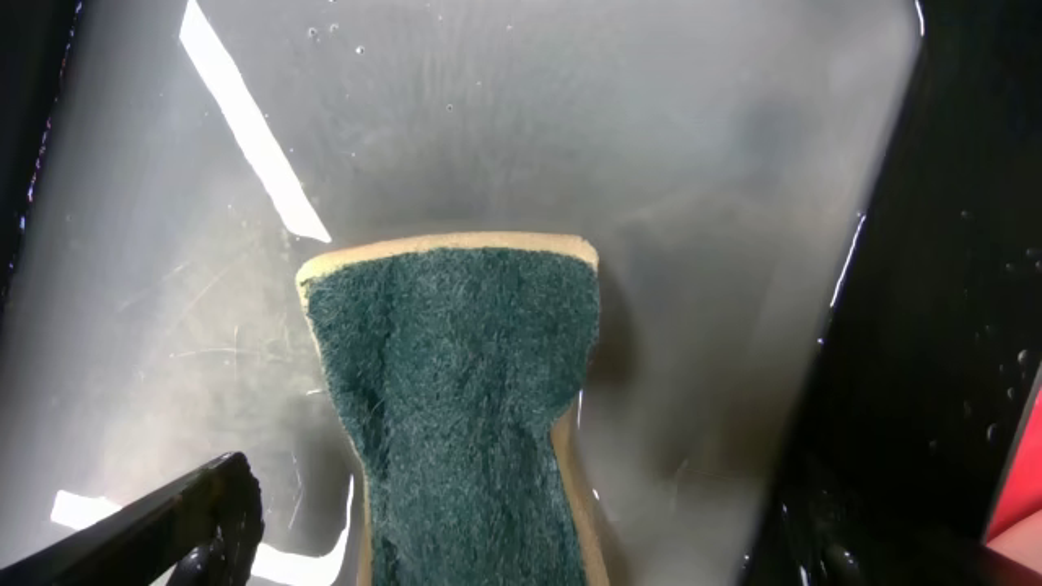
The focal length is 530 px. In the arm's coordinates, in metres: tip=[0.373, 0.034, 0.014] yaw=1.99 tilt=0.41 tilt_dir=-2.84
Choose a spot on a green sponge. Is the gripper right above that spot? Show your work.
Green sponge: at (458, 391)
Where the gripper would land: (516, 480)
Gap right in the picture ≈ -0.010 m
Gap up in the picture ≈ 0.017 m
Picture right, in the arm's axes = (cos(yaw), sin(yaw)) = (cos(1.99), sin(1.99)) = (-0.407, 0.913)
Picture up, in the arm's axes = (-sin(yaw), cos(yaw)) = (-0.913, -0.407)
Move = gap right · picture right + gap up · picture up = -0.010 · (-0.407, 0.913) + 0.017 · (-0.913, -0.407) = (-0.011, -0.016) m
New position = tip + move = (0.373, 0.034) + (-0.011, -0.016) = (0.362, 0.018) m
Length of the move = √((-0.011)² + (-0.016)²) = 0.019 m
Lined up (within 0.02 m)? 0.019 < 0.02, so yes
